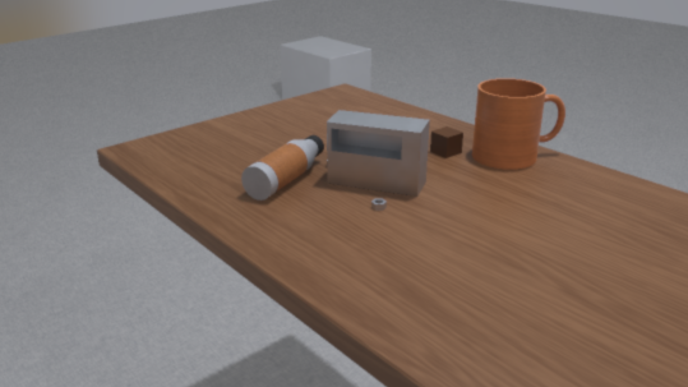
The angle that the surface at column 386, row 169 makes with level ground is 90°.
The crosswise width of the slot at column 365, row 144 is 0.03 m.
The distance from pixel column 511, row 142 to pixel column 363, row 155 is 0.21 m.
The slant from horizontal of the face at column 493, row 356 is 0°.
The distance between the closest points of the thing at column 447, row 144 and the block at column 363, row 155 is 0.09 m.
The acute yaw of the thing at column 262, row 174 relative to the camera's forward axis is 28°.
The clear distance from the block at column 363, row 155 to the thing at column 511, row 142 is 0.10 m.
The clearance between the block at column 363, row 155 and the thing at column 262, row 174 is 0.03 m.
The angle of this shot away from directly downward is 64°.
